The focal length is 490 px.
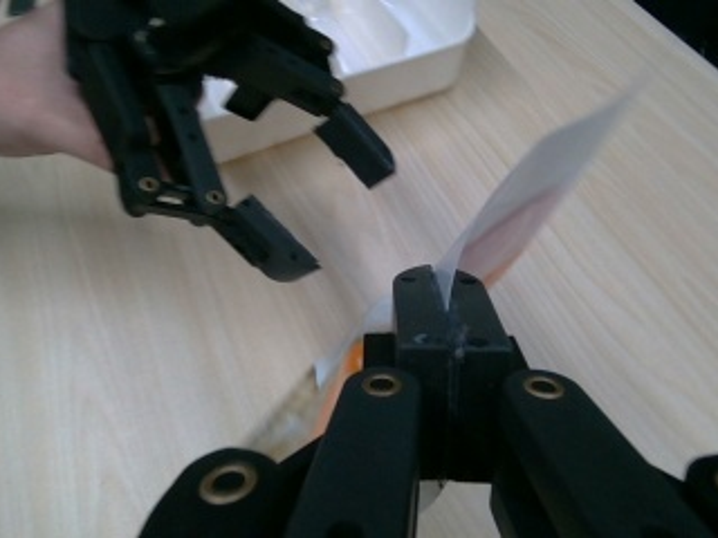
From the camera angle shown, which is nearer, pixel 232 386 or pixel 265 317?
pixel 232 386

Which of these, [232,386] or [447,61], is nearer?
[232,386]

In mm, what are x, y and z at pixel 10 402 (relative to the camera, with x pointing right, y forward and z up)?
(-189, 274, -73)

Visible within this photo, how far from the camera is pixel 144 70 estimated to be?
183 millimetres

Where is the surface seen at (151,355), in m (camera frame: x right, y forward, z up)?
(-0.118, 0.285, -0.050)

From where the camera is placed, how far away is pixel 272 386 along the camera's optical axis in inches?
10.83

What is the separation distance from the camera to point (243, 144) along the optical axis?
33.9 centimetres

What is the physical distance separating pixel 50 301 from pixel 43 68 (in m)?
0.149

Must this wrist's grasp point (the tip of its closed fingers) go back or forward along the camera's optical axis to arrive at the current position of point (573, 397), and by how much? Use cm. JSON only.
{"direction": "back", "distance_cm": 4.7}

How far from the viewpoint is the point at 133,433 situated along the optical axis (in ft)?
0.868

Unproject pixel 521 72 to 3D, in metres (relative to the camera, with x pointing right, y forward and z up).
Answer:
(0.136, 0.399, 0.164)

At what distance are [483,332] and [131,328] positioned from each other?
10.47 inches

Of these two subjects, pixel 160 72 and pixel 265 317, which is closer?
pixel 160 72

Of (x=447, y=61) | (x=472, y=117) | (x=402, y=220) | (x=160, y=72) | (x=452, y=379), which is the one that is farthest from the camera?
(x=472, y=117)

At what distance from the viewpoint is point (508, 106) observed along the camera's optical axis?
380mm

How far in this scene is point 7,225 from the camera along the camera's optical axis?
33.0 centimetres

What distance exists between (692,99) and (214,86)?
387 millimetres

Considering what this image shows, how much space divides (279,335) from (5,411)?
5.90 inches

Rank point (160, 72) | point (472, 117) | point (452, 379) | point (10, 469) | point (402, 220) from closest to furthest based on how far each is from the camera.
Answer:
point (452, 379) < point (160, 72) < point (10, 469) < point (402, 220) < point (472, 117)

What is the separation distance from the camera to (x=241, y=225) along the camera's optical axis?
188 mm

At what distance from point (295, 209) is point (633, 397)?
238mm

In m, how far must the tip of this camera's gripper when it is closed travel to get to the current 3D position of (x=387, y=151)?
0.144

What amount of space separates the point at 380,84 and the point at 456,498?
26.7 centimetres

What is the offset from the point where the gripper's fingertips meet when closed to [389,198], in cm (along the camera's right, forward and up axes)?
(0.6, 22.6, 5.5)

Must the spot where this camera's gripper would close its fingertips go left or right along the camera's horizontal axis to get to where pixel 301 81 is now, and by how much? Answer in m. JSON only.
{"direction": "left", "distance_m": 0.040}

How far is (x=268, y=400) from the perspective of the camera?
0.272m

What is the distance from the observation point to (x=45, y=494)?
25.1 cm
